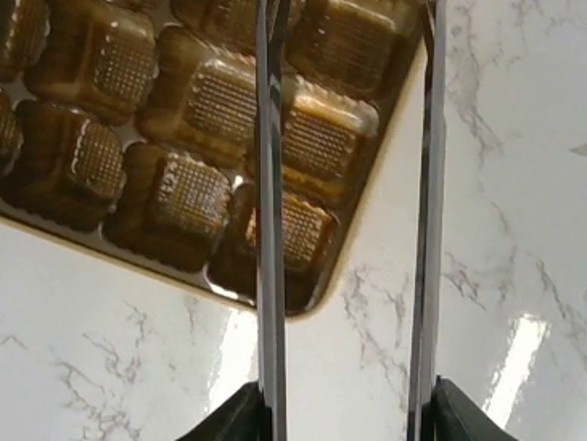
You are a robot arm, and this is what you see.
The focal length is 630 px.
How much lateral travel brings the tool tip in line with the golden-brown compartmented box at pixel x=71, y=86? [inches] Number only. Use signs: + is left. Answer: +4.5
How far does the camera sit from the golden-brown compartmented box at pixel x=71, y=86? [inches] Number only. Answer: 10.1
